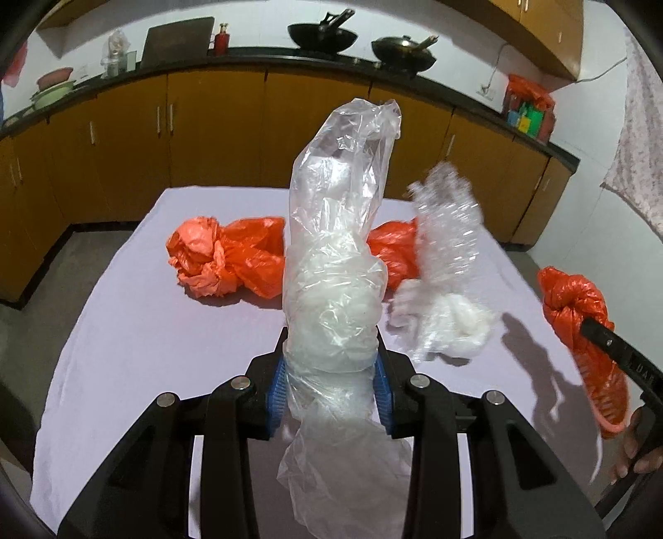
Query: Report the depth value at the lilac table located at (125,332).
Result: approx. 165 millimetres
Query: What's the distance from my viewpoint to the spot at (266,107)?
Result: approx. 762 millimetres
Query: how far away is the spot at (315,202) from the camera in this shot
Result: approx. 101 millimetres
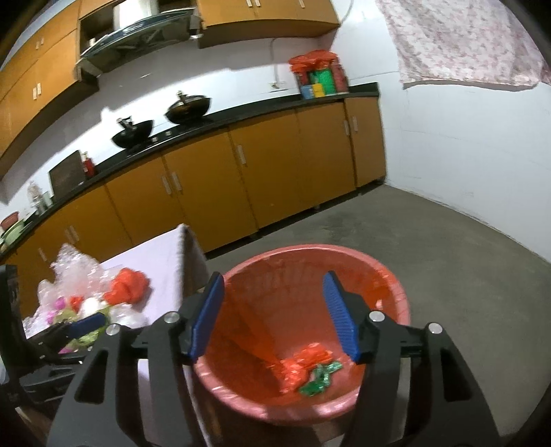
Query: Report the depth value at the red basket located at (396,292).
Result: approx. 222 millimetres
Query: What's the distance from my viewpoint to the orange wrapper located at (303,360)?
Result: approx. 335 millimetres
Query: how far away is the spot at (177,57) from the camera in this shot
Result: approx. 1143 millimetres
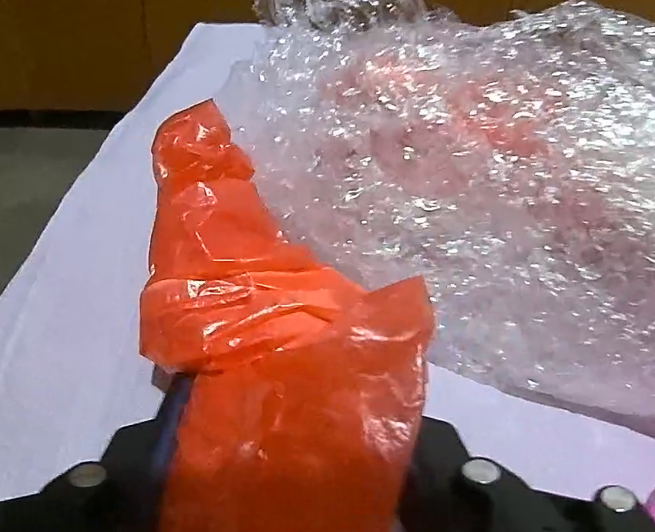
Query: Report the depth value at the crumpled orange plastic bag located at (278,418).
Result: approx. 85 millimetres
Query: What's the distance from my viewpoint to the spot at (166,52)?
Result: approx. 920 millimetres
Query: how far away is the spot at (132,451) from the camera in this shot
Result: approx. 78 millimetres
